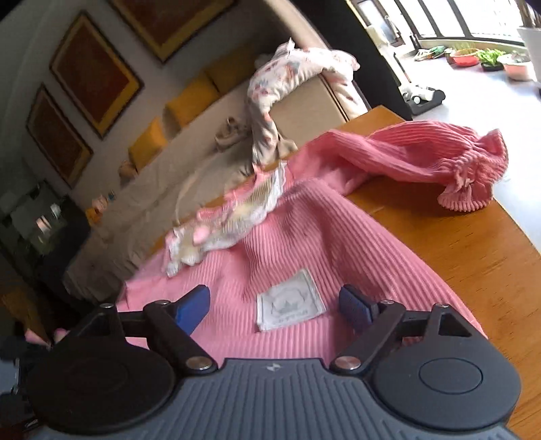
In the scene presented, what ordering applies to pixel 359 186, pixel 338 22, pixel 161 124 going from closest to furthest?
pixel 359 186
pixel 338 22
pixel 161 124

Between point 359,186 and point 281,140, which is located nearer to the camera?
point 359,186

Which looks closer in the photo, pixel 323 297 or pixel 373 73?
pixel 323 297

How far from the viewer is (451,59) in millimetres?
1563

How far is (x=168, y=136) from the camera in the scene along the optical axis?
1708 millimetres

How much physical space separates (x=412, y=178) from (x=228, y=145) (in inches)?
50.70

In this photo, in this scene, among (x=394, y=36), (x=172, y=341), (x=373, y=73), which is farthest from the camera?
(x=394, y=36)

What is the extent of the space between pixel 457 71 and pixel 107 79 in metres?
3.02

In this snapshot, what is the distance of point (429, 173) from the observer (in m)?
0.15

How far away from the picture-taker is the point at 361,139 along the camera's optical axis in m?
0.25

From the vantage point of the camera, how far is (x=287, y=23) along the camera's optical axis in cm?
83.7

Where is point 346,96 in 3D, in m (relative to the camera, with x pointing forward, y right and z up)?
(0.770, 0.252, 0.464)

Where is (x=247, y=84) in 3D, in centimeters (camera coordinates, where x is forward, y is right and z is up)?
(131.2, -15.4, 85.6)

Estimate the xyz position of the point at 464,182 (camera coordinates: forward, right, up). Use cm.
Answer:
(13.7, 13.3, 3.3)

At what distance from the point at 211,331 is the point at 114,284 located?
181.4cm

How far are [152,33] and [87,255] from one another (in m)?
2.05

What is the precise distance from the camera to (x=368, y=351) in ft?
0.20

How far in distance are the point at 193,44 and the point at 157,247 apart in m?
1.54

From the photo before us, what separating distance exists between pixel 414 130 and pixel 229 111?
1.43 metres

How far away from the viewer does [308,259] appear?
20.3cm

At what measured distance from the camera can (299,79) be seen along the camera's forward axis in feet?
2.27

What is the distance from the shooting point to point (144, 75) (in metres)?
1.45

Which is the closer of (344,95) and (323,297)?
(323,297)
